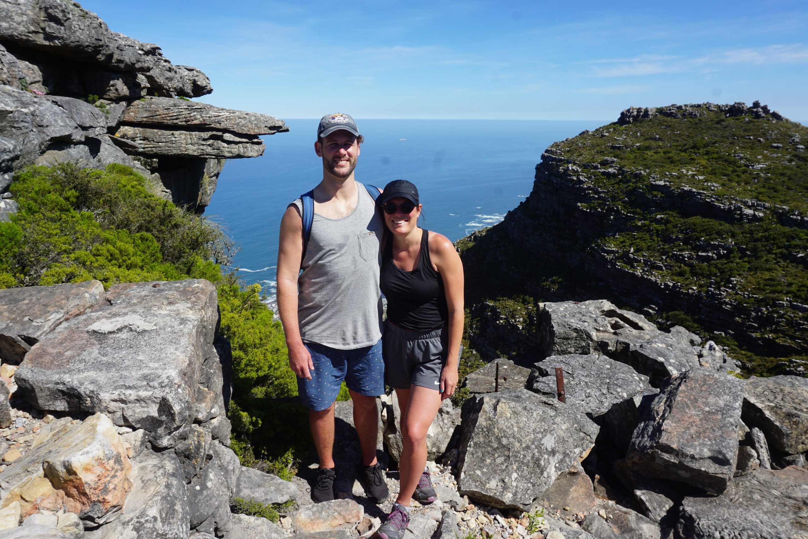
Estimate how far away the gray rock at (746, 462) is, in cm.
400.4
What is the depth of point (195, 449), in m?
2.957
